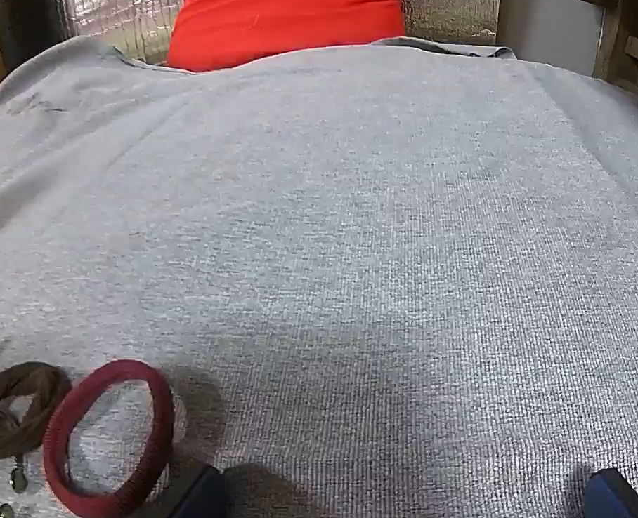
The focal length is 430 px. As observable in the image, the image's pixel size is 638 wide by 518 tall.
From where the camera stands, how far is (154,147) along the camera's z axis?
0.305m

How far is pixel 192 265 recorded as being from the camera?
0.178m

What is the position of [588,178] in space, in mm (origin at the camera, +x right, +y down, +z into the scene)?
(141, -50, 199)

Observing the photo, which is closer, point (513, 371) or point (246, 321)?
point (513, 371)

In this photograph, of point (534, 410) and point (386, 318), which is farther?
point (386, 318)

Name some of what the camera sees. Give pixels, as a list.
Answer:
- maroon hair band [113, 441]
- brown hair tie [11, 413]

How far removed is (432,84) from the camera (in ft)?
1.115

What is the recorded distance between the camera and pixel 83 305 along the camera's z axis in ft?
0.562

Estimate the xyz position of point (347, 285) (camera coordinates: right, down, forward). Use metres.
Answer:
(0.010, 0.010, 0.156)

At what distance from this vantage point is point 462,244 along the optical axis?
166 mm

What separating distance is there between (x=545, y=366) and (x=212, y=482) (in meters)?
0.103

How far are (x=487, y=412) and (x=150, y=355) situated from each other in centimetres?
11.4

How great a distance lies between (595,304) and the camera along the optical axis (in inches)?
5.26

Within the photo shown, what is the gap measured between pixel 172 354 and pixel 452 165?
162 mm

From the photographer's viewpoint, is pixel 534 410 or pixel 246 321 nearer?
pixel 534 410

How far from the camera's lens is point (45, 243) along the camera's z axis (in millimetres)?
227

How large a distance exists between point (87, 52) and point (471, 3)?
27.02 inches

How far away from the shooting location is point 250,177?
23.2 centimetres
